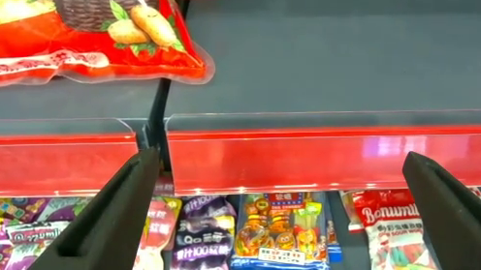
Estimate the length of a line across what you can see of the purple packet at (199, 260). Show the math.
True size: about 8.9 cm
Opposite edges: (172, 259), (227, 262)
Size in the image = sqrt((227 - 172)^2 + (262 - 259)^2) = 55 px
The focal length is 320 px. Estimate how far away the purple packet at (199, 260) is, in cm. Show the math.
Depth = focal length * true size / size in the image = 320 * 8.9 / 55 = 51.8 cm
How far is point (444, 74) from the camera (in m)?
0.20
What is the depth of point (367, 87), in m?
0.19
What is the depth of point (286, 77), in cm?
19.6
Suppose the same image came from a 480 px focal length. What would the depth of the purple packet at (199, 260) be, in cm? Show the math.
Depth = focal length * true size / size in the image = 480 * 8.9 / 55 = 77.7 cm
